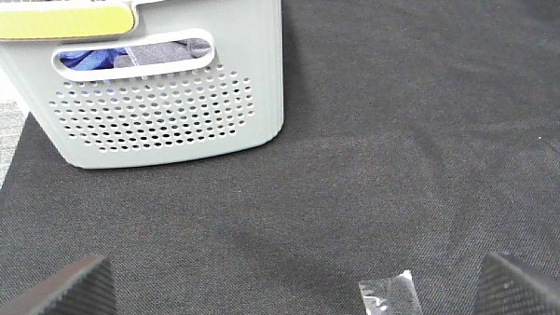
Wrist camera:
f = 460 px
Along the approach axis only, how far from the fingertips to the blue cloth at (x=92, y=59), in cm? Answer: That'd be 32.4 centimetres.
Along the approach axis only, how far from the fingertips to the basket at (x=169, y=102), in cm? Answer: That'd be 29.2 centimetres.
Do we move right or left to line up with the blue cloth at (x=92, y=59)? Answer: For the blue cloth at (x=92, y=59), it's left.
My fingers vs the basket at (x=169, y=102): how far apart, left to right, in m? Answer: It's 0.106 metres to the left.
